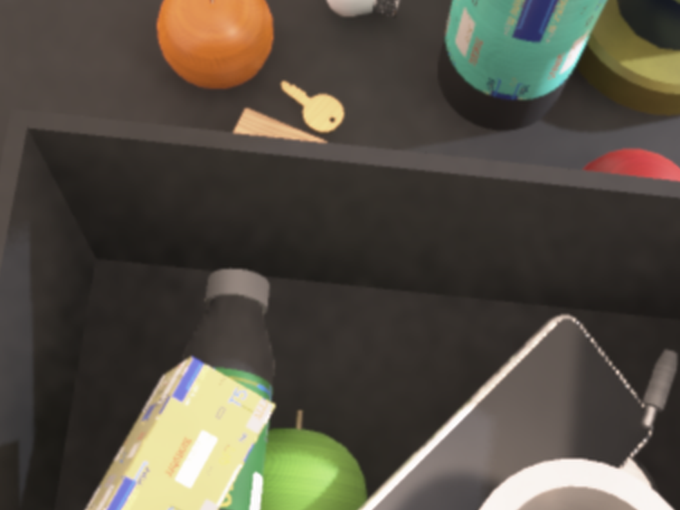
Q: If you measured from the camera, how much farther would the key @ <317, 109> be than the spot at <105, 214>?
A: ~0.104 m.
Q: How much distance separates the camera from the plug @ <659, 387>?
A: ~0.537 m.
Q: Check which of the spot at <521, 230> and the spot at <550, 84> is farther from the camera.
A: The spot at <550, 84>.
Q: How far back from the lens is the spot at <154, 342>?
A: ~0.609 m.
